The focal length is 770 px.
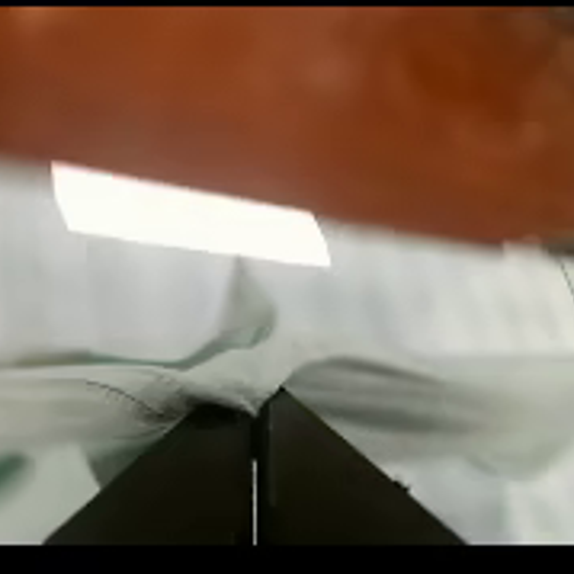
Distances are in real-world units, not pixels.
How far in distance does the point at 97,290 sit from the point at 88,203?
86mm

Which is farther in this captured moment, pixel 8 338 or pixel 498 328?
pixel 498 328

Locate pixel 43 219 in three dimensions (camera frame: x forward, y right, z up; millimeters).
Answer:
(648, -206, 57)

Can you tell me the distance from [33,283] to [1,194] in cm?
8.6

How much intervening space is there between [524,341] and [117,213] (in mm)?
549

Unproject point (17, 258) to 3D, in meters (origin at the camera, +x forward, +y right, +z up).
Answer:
(0.617, -0.217, 0.023)

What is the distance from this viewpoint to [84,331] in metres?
0.618

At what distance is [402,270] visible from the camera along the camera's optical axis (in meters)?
0.900

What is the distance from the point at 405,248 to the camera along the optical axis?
0.925 m

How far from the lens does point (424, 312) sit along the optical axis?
890 mm

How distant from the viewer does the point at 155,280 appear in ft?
2.246

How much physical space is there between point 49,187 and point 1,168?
4.2 cm

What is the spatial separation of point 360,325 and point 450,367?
0.130m

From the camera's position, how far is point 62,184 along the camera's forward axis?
673 mm

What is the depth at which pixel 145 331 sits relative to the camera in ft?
2.139

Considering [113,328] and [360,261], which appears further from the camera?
[360,261]

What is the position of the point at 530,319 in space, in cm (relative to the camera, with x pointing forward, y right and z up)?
(100.6, 31.5, -4.2)

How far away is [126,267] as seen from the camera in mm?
673

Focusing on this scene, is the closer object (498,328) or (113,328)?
(113,328)

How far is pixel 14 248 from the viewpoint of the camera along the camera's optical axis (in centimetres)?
62.0

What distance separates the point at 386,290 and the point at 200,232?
0.240 meters
